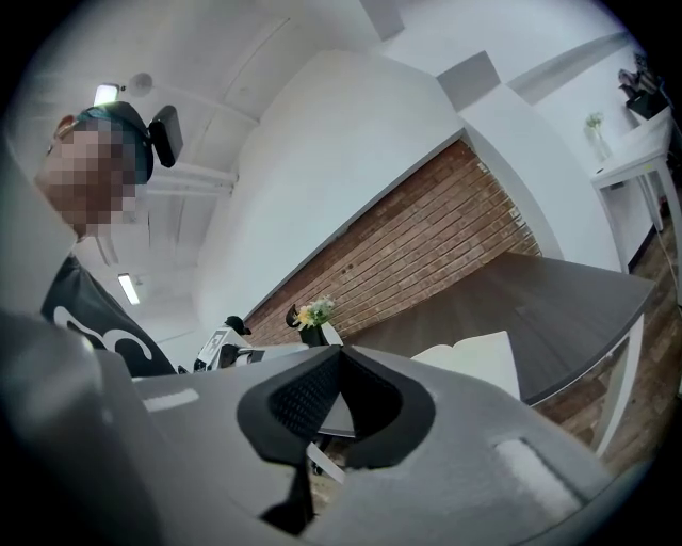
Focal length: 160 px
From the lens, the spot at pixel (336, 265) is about 1.15 m away.
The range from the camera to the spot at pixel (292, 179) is 1.08 m.
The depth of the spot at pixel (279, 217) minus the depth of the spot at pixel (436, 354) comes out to 0.82 m.
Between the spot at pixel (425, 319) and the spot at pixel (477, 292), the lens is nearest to the spot at pixel (477, 292).
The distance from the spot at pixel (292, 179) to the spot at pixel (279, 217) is 0.30 m.
